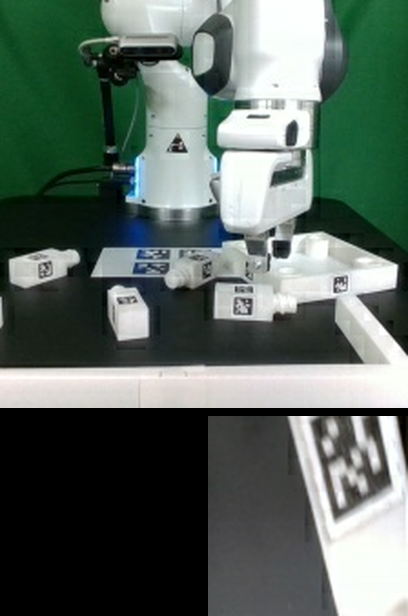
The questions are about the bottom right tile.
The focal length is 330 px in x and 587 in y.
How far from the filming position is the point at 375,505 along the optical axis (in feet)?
0.334

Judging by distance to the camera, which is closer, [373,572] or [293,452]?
[373,572]

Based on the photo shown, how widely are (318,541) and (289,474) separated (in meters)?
0.020

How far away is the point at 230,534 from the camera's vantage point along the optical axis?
14.7 centimetres

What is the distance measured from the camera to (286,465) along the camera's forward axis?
136mm

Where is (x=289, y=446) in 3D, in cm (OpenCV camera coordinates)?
(-0.7, -1.6, 13.5)

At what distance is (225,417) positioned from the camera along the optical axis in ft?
0.448

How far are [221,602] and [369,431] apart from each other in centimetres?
8.7

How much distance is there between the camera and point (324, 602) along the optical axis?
0.477 feet

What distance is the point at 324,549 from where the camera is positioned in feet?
0.354

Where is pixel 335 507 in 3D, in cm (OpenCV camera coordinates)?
(0.9, -0.2, 10.4)

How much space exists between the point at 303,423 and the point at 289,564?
52 millimetres

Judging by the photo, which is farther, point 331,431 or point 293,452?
point 293,452

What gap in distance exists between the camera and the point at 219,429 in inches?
5.44

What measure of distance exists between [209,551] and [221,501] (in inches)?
0.59

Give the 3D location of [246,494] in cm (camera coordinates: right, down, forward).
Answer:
(-2.5, -0.5, 14.2)

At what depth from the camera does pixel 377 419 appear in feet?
0.318

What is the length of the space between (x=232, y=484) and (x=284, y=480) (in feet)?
0.073

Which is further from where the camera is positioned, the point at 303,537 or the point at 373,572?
the point at 303,537

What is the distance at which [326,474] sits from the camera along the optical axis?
0.103 metres
